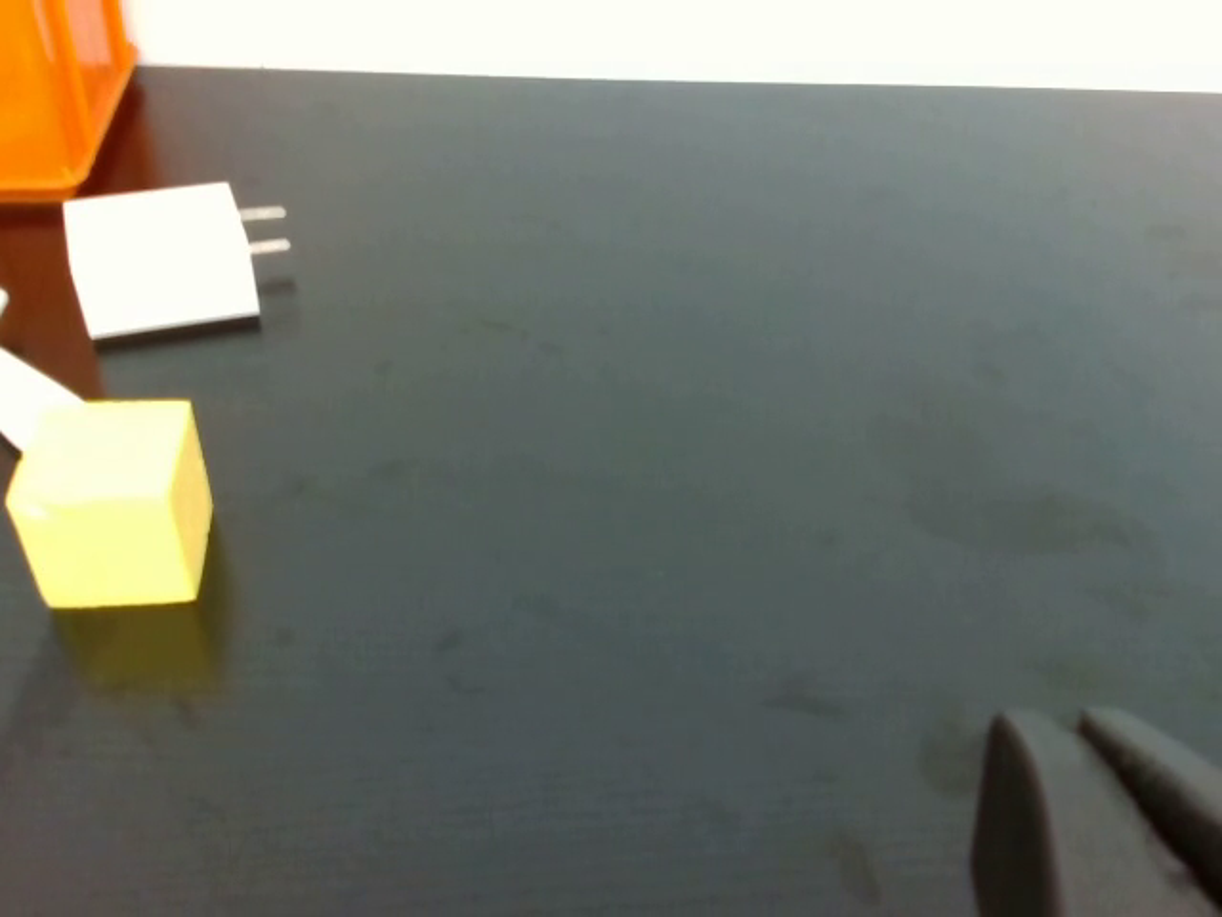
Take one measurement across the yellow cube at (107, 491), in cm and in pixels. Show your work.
Actual size ≈ 4.9 cm
Edges: (102, 401), (114, 605)
Size in pixels = √((114 - 102)² + (605 - 401)²) = 204 px
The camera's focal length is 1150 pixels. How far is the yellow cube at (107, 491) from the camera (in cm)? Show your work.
Depth = focal length × actual size / size in pixels = 1150 × 4.9 / 204 = 27.6 cm
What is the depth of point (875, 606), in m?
0.301
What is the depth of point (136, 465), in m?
0.269
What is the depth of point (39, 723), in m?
0.255
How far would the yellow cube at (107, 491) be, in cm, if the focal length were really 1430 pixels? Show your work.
Depth = focal length × actual size / size in pixels = 1430 × 4.9 / 204 = 34.3 cm
